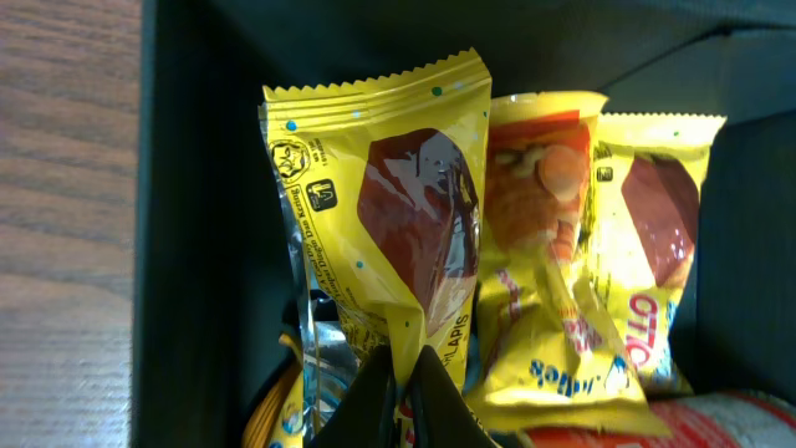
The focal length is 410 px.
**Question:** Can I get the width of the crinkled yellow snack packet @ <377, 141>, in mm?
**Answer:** 38

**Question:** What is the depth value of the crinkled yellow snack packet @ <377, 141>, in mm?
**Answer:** 77

